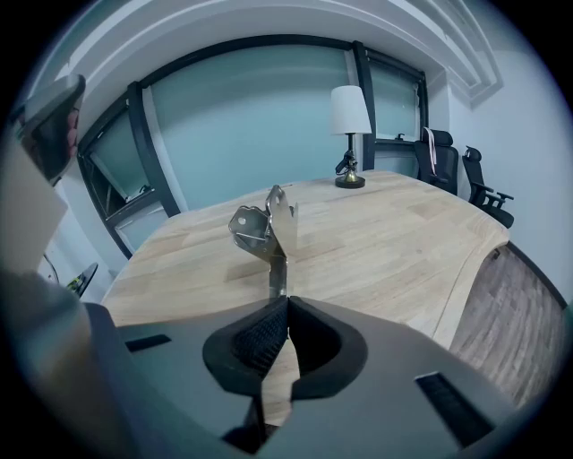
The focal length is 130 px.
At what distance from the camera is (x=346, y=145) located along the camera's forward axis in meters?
0.985

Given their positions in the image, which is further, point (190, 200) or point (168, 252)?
point (190, 200)

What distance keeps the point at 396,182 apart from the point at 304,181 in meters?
0.458

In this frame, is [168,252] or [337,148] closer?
[168,252]

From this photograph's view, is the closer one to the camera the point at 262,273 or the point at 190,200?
the point at 262,273

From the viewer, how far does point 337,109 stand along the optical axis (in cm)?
37.1

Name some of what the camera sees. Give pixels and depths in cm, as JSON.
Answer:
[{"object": "lamp", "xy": [350, 111], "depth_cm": 34.9}]

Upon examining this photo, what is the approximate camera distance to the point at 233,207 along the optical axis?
545 millimetres

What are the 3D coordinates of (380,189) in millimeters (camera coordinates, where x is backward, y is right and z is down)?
(-463, 364, -164)

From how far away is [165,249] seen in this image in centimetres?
35.9

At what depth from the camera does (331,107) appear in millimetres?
395

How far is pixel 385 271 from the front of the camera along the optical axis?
186 millimetres

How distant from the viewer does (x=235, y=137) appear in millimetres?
805

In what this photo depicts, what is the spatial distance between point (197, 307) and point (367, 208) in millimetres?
460

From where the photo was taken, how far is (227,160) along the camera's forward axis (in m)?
0.871

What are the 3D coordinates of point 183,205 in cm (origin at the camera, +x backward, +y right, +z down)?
(-95.0, -86.5, -20.9)

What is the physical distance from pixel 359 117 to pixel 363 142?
814mm

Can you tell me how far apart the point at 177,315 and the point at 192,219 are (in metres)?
0.486
